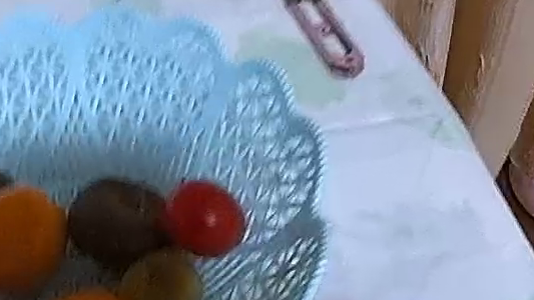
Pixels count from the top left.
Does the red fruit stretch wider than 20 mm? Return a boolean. true
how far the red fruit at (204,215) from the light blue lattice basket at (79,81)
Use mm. Roughly 100 mm.
